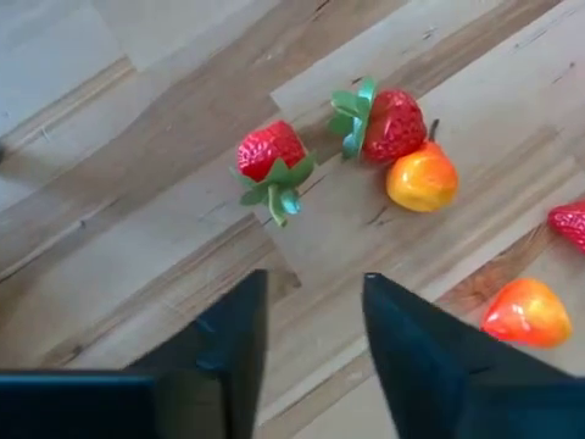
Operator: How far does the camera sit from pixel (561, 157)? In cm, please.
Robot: Somewhere near 20.8 cm.
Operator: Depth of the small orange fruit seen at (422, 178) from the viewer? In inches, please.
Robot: It's about 6.8 in away.
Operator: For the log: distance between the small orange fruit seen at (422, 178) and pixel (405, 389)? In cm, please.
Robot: My estimate is 11.4 cm.
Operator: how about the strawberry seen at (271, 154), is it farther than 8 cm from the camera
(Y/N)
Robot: Y.
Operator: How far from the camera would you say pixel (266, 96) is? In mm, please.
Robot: About 196 mm.
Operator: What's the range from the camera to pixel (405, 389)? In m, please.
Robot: Close to 0.077 m.
